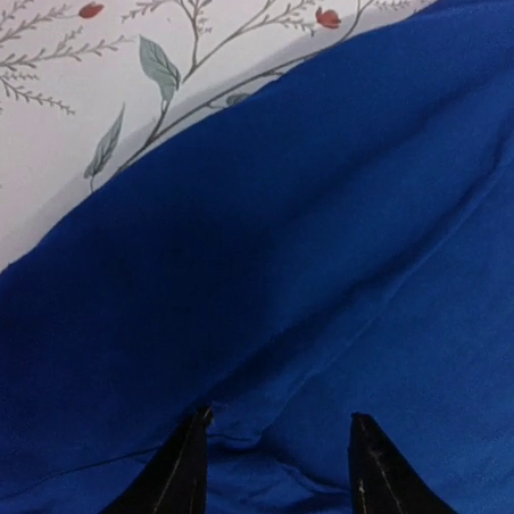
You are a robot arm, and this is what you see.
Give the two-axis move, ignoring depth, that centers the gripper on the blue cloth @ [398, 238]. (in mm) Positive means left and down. [-47, -23]
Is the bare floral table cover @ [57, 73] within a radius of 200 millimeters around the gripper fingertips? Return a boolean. True
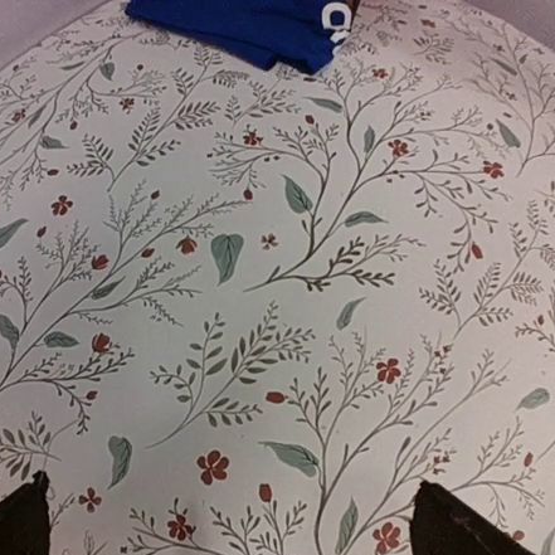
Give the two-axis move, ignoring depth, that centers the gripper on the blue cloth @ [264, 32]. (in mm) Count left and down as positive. [-31, -158]
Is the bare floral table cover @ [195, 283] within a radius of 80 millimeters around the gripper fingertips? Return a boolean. False
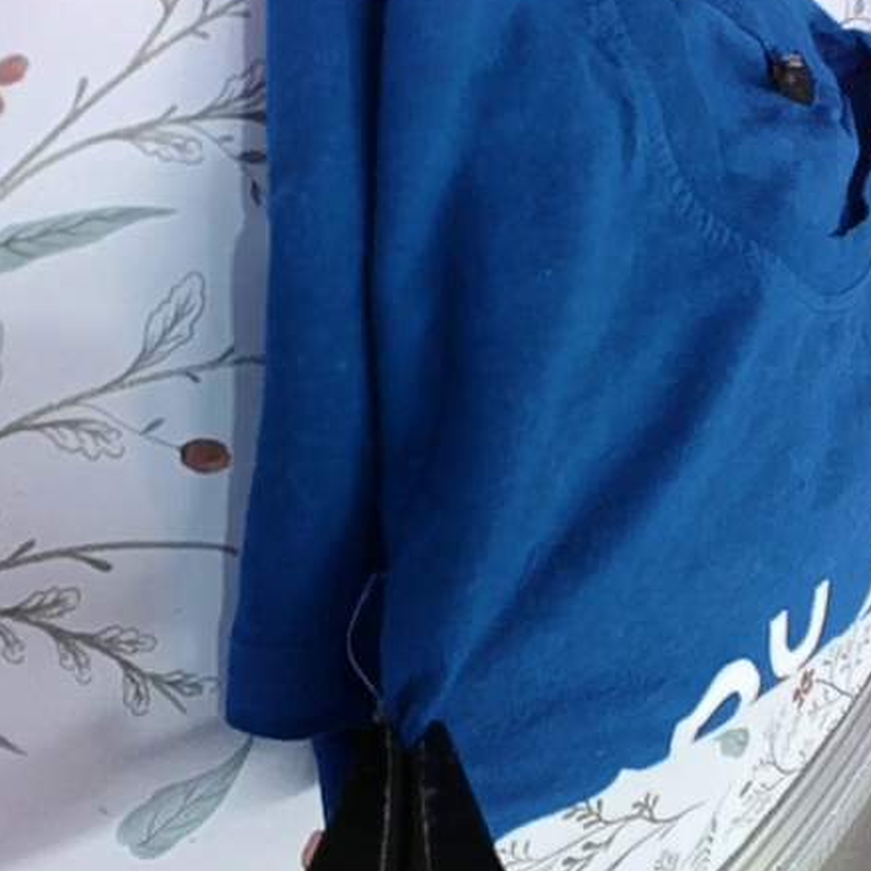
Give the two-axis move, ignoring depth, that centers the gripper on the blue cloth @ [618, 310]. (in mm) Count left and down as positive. [-43, -48]
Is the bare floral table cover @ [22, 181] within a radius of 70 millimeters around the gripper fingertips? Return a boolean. False
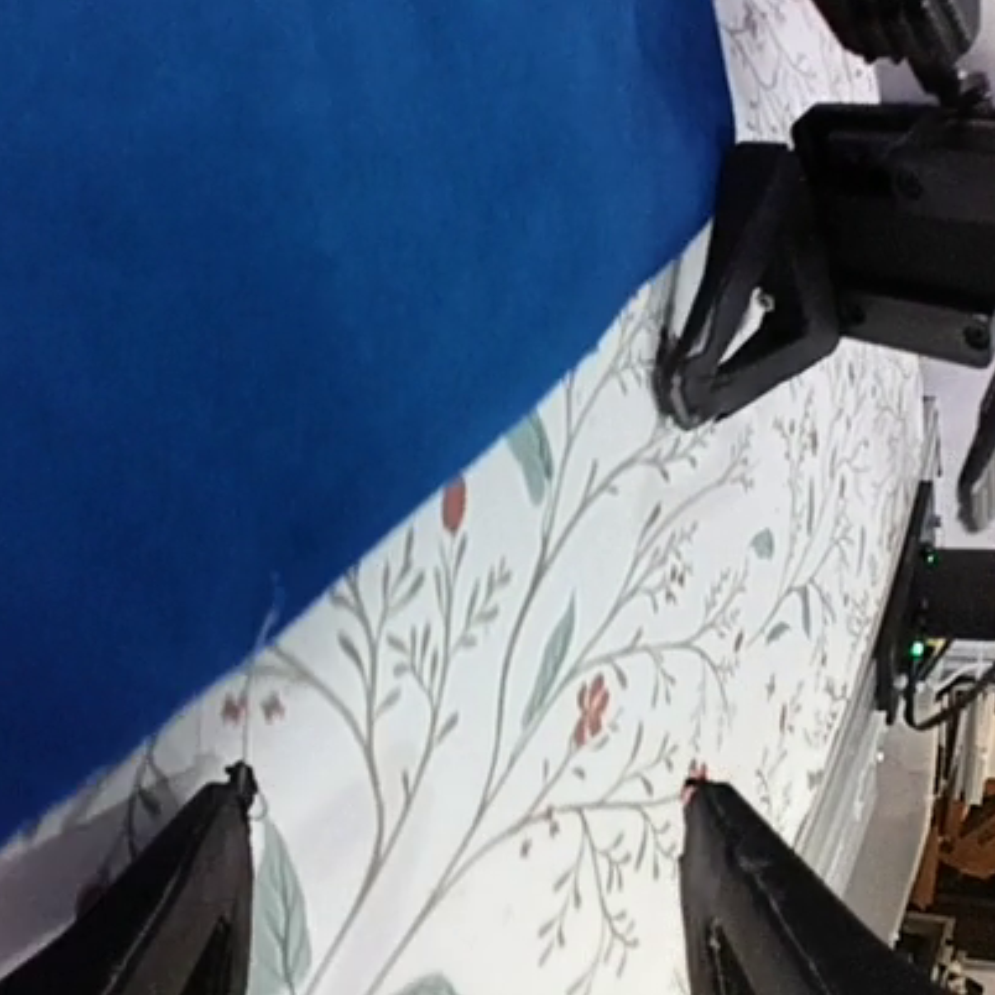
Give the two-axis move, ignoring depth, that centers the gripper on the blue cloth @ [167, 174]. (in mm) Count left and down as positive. [+35, -71]
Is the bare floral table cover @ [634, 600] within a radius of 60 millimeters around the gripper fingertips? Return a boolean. False
